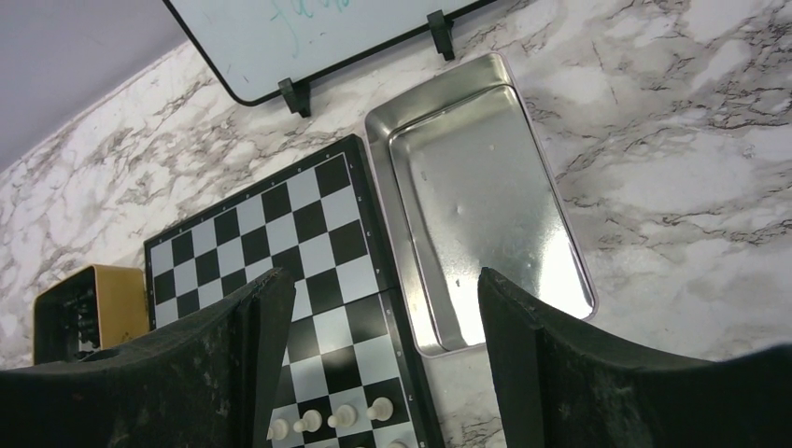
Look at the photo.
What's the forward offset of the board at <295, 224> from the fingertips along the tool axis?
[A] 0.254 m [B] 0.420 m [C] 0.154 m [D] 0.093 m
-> [C]
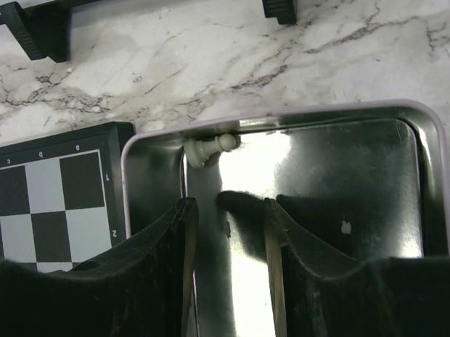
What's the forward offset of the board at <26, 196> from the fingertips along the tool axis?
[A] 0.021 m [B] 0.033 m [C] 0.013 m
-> [B]
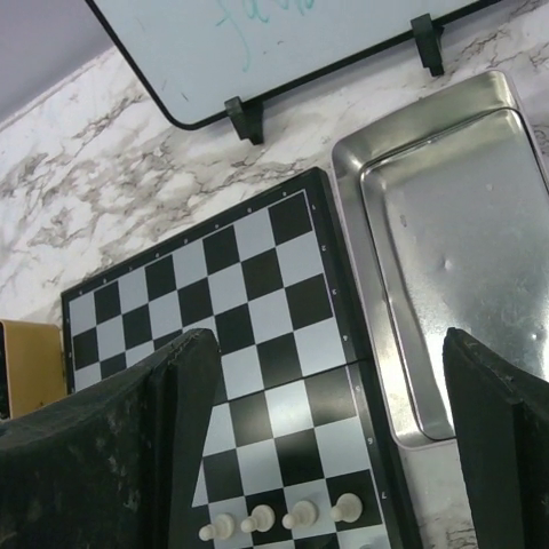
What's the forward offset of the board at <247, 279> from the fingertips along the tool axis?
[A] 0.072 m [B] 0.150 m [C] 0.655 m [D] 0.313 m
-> [B]
